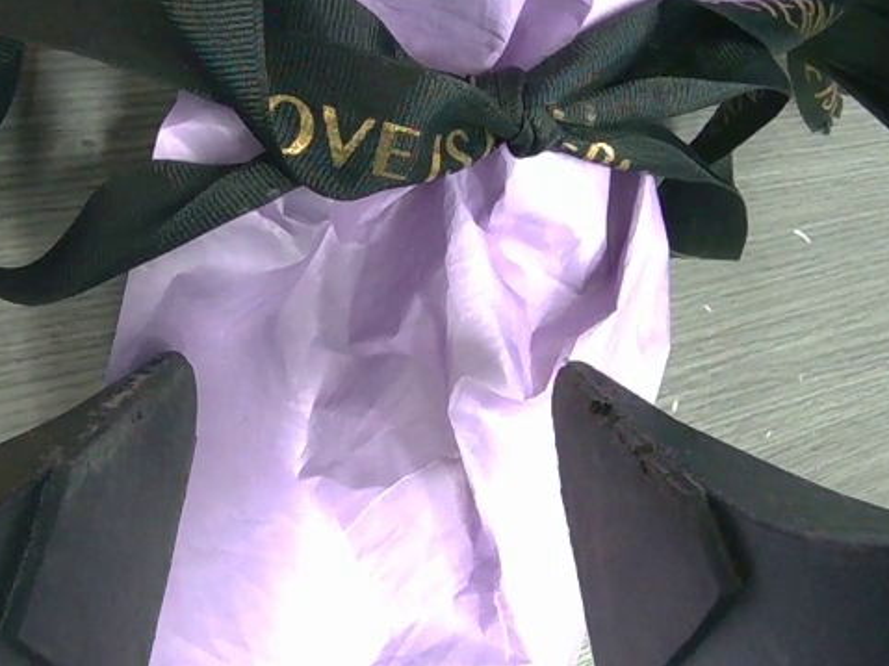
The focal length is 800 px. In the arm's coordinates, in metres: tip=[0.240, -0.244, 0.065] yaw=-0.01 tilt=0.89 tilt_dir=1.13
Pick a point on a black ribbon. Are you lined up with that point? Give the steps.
Black ribbon: at (162, 0)
Spot straight below the gripper: (348, 371)
Offset right in the picture ≈ -0.040 m
Offset up in the picture ≈ 0.062 m
Picture right, in the arm's axes = (cos(yaw), sin(yaw)) = (cos(-0.01), sin(-0.01)) = (1.000, -0.010)
Picture up, in the arm's axes = (-sin(yaw), cos(yaw)) = (0.010, 1.000)
Move = offset right × picture right + offset up × picture up = -0.040 × (1.000, -0.010) + 0.062 × (0.010, 1.000) = (-0.039, 0.062) m
New position = tip + move = (0.240, -0.244) + (-0.039, 0.062) = (0.201, -0.182) m
Length of the move = √((-0.039)² + 0.062²) = 0.073 m
Lined up (within 0.02 m)? 0.073 ≥ 0.02, so no
